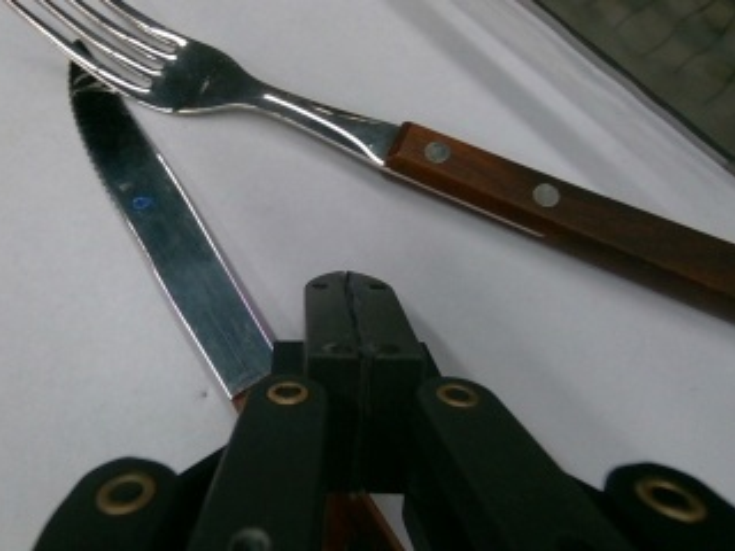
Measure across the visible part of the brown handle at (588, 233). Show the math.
True size ≈ 1.4 cm
Endpoints: (580, 256), (602, 198)
Size in the image = √((602 − 580)² + (256 − 198)²) = 62 px
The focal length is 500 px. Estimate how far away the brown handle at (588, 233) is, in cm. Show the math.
Distance = focal length × true size ÷ size in the image = 500 × 1.4 ÷ 62 = 11.3 cm
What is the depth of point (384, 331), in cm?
7.9
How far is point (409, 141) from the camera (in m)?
0.12
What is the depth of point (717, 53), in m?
0.13
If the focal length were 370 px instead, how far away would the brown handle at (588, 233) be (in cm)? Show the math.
Distance = focal length × true size ÷ size in the image = 370 × 1.4 ÷ 62 = 8.4 cm
